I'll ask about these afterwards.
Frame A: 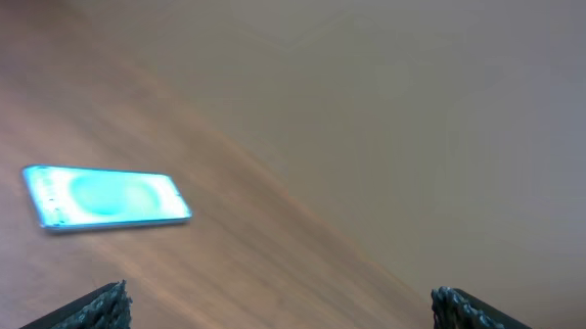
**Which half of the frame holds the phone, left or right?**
left

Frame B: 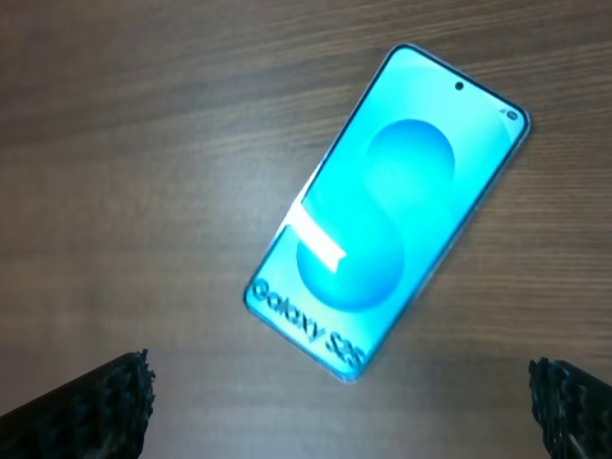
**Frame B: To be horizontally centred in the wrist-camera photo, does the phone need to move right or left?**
left

